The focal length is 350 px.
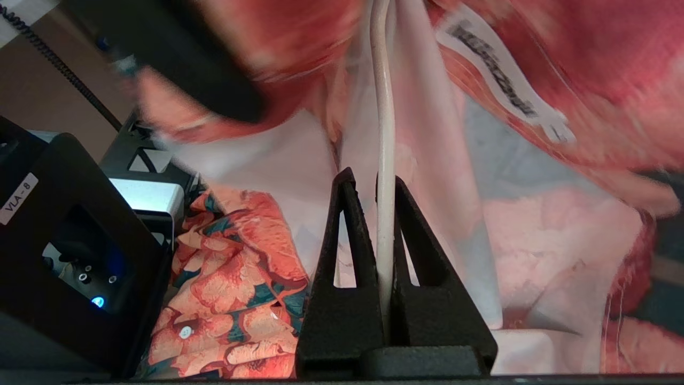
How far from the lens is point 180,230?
18.82 inches

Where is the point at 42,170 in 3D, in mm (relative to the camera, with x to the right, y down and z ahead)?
(-226, -17, 253)

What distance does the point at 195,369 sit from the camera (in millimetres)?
303

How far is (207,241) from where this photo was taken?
39.4 centimetres

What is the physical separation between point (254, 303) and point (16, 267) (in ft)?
0.579

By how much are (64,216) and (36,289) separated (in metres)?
0.058

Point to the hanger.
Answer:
(383,106)

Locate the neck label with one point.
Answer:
(496, 74)

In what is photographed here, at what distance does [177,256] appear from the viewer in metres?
0.438

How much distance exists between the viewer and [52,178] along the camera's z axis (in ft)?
0.859

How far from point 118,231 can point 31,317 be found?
0.368 feet

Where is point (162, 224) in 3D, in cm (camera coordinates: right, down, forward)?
(-24.5, 4.3, 46.2)

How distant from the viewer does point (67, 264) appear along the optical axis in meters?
0.428

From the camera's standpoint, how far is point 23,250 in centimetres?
24.2

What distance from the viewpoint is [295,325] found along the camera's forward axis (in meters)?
0.298

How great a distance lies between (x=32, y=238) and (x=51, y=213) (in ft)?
0.075
